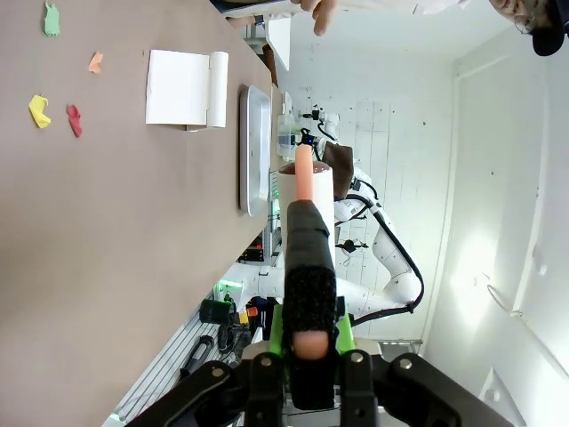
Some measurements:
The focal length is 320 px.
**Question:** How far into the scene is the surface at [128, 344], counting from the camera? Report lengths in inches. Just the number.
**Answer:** 14.3

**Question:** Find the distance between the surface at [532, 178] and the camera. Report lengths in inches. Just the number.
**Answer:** 77.5

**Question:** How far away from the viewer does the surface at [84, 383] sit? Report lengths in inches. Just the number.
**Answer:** 10.5

